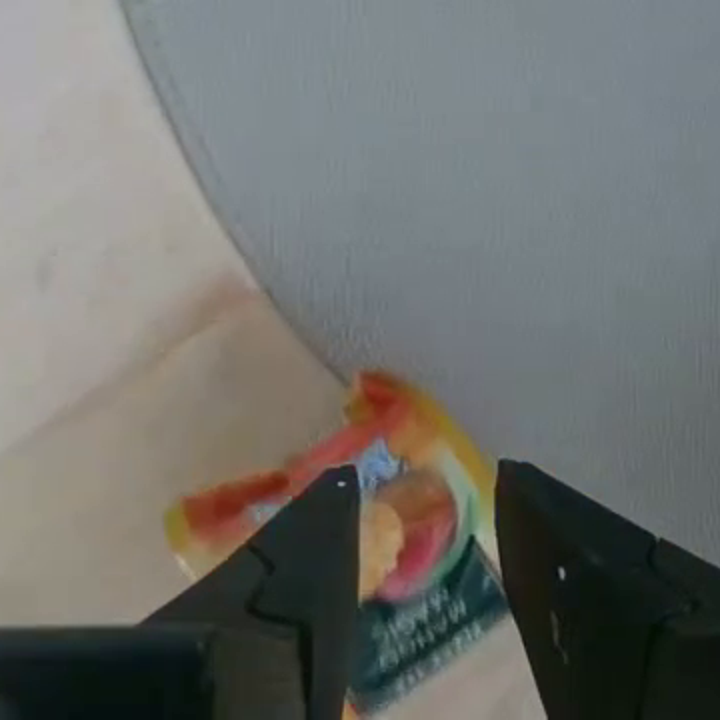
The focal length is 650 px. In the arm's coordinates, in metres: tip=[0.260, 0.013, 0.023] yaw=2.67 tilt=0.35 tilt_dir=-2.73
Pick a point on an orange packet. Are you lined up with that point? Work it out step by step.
Orange packet: at (387, 541)
Going straight down, the gripper lands at: (382, 448)
Gap right in the image ≈ 0.001 m
Gap up in the image ≈ -0.020 m
Image right, in the arm's axes = (cos(yaw), sin(yaw)) = (cos(2.67), sin(2.67)) = (-0.891, 0.454)
Image up, in the arm's axes = (-sin(yaw), cos(yaw)) = (-0.454, -0.891)
Move = gap right × image right + gap up × image up = 0.001 × (-0.891, 0.454) + (-0.020) × (-0.454, -0.891) = (0.008, 0.018) m
Target = tip + move = (0.260, 0.013) + (0.008, 0.018) = (0.268, 0.031) m
Distance to move = √(0.008² + 0.018²) = 0.01970 m
Lined up (within 0.02 m)? 0.01970 < 0.02, so yes
